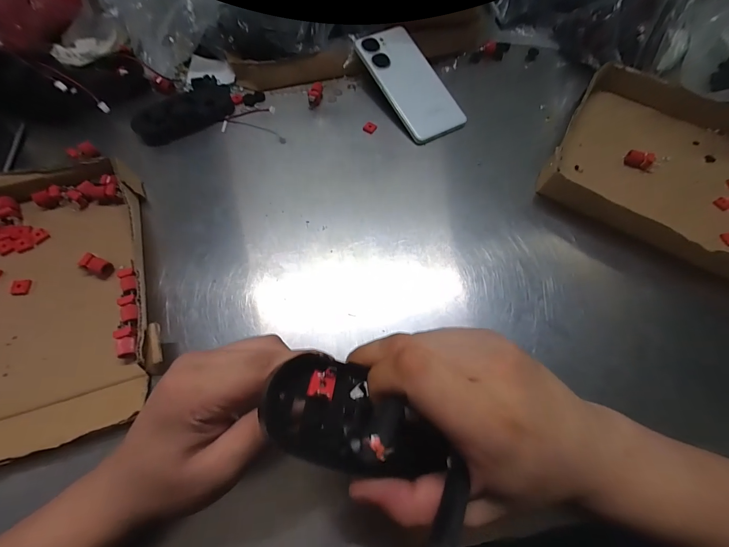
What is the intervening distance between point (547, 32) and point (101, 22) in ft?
2.089

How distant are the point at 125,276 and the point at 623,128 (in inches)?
22.83

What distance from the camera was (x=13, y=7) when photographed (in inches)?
14.84

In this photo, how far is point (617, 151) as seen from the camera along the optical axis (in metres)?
0.383

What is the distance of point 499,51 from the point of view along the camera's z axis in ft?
1.519

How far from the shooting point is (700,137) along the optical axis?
39.7 cm

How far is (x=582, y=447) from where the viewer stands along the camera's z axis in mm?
158

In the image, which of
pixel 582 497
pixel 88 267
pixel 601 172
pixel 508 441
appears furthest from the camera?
pixel 601 172

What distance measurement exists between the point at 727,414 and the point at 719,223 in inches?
7.89

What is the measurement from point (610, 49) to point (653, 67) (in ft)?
0.195

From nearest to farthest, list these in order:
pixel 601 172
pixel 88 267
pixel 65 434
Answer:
1. pixel 65 434
2. pixel 88 267
3. pixel 601 172

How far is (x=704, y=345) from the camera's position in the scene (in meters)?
0.284

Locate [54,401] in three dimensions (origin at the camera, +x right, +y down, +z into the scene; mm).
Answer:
(-247, 102, 255)

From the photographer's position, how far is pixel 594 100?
0.423 metres

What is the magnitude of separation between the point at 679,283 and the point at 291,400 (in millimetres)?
366

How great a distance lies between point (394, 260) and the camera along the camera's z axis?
0.317 metres

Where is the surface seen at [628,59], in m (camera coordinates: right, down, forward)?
(0.344, -0.279, 0.417)

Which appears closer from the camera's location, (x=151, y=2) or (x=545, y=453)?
(x=545, y=453)

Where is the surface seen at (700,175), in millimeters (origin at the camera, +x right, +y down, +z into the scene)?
(391, -115, 373)

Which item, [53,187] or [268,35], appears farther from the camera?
[268,35]

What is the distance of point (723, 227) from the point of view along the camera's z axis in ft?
1.101

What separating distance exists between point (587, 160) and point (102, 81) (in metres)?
0.602

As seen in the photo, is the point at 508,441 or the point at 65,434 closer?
the point at 508,441
